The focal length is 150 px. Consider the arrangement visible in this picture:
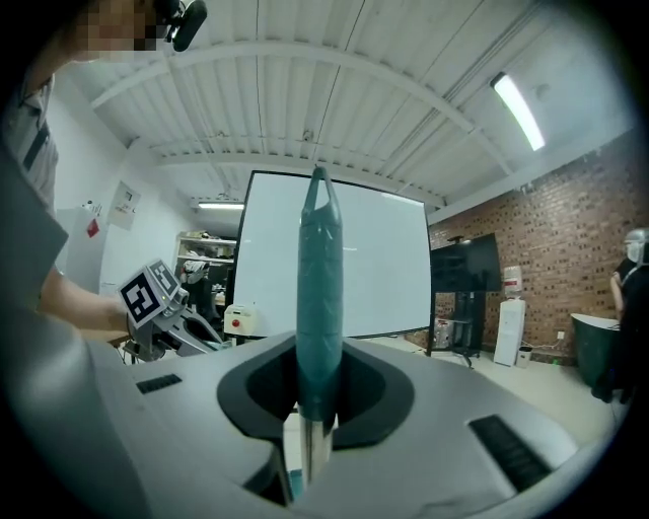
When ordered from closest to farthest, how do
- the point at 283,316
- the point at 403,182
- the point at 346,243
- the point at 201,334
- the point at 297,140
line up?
the point at 201,334
the point at 283,316
the point at 346,243
the point at 297,140
the point at 403,182

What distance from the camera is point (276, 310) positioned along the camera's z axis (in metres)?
0.678

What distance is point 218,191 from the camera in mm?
2844

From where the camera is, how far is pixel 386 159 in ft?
6.313

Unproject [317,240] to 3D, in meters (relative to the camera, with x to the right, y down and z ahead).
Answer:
(-0.001, -0.008, 0.073)

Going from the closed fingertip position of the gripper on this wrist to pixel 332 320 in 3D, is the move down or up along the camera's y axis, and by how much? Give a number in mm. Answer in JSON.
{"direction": "up", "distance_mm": 21}

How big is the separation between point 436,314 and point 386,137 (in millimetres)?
3279

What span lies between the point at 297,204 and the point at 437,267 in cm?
242.3

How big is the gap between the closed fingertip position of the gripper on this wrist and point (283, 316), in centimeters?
63.9

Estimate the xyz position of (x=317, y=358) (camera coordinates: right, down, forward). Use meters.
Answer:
(-0.001, 0.053, 0.071)

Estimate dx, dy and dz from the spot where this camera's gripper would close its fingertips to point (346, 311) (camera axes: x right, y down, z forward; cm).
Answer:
(14.2, 22.4, 63.9)

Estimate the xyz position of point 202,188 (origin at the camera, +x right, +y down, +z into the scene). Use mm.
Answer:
(-2539, -1503, 2652)

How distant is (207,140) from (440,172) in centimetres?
363.2

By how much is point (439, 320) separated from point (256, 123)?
156.94 inches

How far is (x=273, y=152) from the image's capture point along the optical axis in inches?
76.34

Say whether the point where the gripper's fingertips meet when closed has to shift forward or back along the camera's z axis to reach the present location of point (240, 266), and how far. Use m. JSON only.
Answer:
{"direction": "forward", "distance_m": 0.570}

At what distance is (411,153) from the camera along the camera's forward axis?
171.5 centimetres

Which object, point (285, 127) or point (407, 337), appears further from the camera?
point (407, 337)

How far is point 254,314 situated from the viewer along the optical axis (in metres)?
0.609

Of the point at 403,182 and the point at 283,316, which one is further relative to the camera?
the point at 403,182

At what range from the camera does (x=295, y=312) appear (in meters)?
0.694

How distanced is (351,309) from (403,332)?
0.383 metres

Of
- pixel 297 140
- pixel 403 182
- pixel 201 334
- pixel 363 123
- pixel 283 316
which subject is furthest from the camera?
pixel 403 182

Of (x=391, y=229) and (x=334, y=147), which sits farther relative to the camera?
(x=334, y=147)

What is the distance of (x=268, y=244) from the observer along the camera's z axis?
71.8 cm

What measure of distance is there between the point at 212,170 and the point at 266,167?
1159mm

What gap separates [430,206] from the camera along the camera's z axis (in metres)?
2.885
